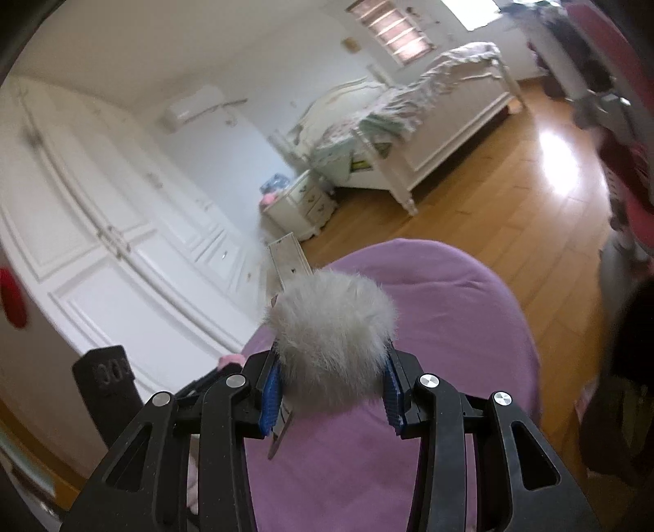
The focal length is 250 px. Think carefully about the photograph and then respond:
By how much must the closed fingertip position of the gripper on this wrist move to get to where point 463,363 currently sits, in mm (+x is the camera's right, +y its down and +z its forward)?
(132, 52, 82)

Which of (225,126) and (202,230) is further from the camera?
(225,126)

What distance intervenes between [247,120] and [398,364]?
3.678 meters

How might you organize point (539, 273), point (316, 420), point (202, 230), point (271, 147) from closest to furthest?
point (316, 420)
point (539, 273)
point (202, 230)
point (271, 147)

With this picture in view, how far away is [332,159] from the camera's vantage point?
2.414 m

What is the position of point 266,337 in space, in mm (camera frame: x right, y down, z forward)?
(-138, 145, 548)

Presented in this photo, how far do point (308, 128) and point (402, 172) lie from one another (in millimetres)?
2158

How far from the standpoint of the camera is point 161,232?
103.7 centimetres

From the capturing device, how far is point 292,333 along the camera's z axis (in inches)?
3.91

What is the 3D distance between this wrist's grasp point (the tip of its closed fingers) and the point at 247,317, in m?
1.187

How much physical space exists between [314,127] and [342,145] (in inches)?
52.77

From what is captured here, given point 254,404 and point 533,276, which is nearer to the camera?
point 254,404

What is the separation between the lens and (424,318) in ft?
0.963

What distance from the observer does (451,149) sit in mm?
1544

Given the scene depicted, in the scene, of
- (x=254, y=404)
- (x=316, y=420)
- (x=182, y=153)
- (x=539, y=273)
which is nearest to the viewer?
(x=254, y=404)

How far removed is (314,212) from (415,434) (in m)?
2.821

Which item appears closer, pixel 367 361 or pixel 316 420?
pixel 367 361

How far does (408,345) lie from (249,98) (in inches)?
147.03

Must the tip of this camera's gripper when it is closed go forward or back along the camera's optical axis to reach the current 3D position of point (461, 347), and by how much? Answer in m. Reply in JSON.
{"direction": "forward", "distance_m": 0.097}

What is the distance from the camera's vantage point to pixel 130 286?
660 mm

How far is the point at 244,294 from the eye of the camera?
4.604ft

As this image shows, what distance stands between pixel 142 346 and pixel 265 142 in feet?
10.419

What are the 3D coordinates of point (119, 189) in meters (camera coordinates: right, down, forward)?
(-1.022, -0.409, 0.877)

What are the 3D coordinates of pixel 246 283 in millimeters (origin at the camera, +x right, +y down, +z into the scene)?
(-520, 69, 1569)

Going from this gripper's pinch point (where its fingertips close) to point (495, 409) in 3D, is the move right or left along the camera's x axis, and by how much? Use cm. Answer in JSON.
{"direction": "right", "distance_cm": 5.2}

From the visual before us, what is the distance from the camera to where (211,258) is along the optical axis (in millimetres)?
1380

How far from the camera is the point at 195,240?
4.431 feet
